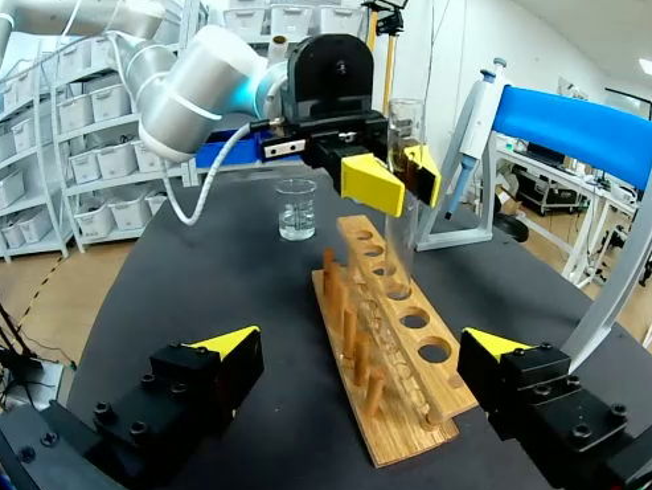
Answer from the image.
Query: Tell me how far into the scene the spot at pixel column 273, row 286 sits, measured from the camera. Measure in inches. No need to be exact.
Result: 14 inches.
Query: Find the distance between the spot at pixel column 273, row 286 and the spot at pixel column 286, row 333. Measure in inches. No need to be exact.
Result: roughly 3 inches
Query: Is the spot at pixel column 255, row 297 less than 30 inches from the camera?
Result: yes
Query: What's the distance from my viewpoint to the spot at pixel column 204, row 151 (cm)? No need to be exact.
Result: 160 centimeters or so.
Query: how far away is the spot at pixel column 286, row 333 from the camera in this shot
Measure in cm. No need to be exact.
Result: Approximately 28 centimeters.
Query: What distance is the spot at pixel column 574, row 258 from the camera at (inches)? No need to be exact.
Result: It's 49 inches away.
